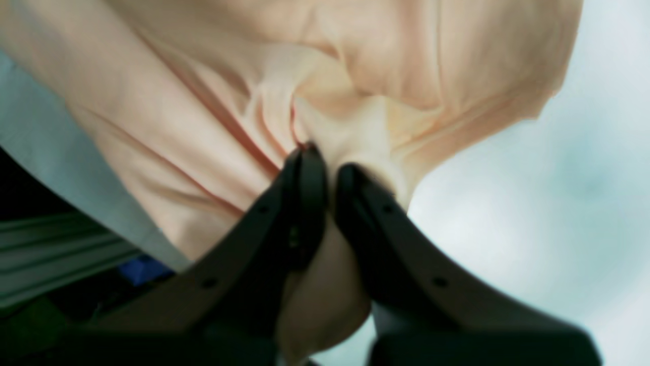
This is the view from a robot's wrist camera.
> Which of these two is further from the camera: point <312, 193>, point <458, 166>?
Point <458, 166>
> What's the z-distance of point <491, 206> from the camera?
21.2 centimetres
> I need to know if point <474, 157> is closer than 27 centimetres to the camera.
Yes
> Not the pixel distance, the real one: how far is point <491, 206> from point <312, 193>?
17.5 centimetres
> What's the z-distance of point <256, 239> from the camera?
7.2 centimetres
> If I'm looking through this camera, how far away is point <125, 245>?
37.0 centimetres
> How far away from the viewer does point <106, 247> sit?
34.4 centimetres
